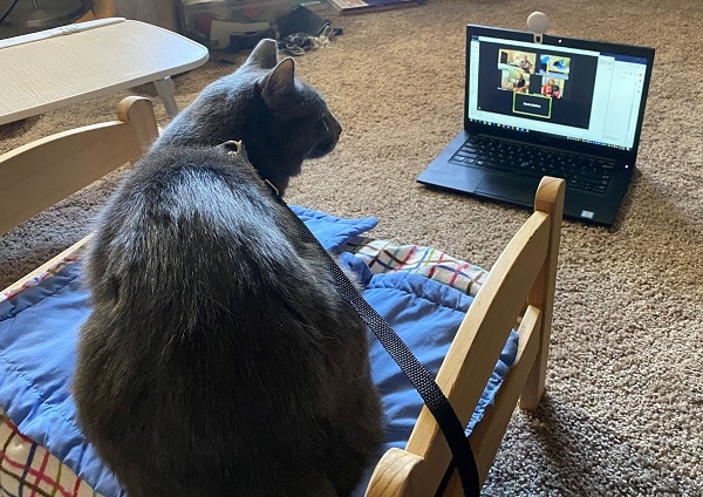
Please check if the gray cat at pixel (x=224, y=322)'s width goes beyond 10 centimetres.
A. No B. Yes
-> B
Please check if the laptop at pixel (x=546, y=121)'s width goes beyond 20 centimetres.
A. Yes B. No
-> A
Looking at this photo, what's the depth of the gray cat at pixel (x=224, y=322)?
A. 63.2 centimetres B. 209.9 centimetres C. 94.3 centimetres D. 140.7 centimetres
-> C
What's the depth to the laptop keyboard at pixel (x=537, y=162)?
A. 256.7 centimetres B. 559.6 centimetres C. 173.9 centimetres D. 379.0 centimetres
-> C
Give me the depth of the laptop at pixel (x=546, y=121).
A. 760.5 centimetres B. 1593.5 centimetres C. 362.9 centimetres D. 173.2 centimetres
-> D
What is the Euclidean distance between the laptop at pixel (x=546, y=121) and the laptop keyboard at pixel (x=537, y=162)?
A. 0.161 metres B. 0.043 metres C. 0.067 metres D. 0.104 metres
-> C
